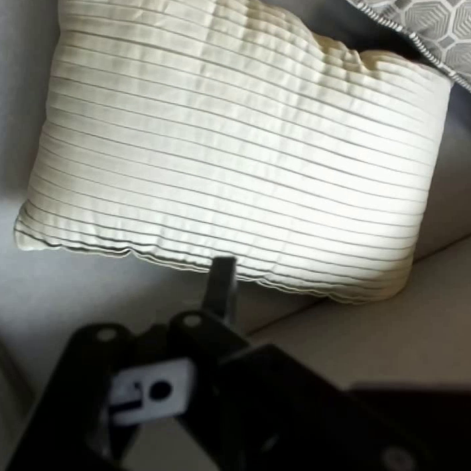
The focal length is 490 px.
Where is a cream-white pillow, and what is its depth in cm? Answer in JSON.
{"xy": [239, 136], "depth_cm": 41.4}
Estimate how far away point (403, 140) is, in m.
0.470
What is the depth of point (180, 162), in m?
0.408
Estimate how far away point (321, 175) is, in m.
0.451
